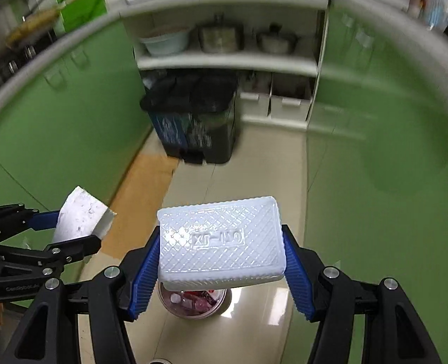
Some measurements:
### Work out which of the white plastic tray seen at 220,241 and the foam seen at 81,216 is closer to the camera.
the white plastic tray

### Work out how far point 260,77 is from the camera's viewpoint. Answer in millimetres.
about 1138 mm

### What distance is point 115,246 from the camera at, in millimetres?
about 880 mm

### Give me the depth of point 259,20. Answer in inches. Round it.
about 35 in

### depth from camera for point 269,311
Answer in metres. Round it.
about 0.69 m

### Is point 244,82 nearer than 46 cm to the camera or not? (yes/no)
no

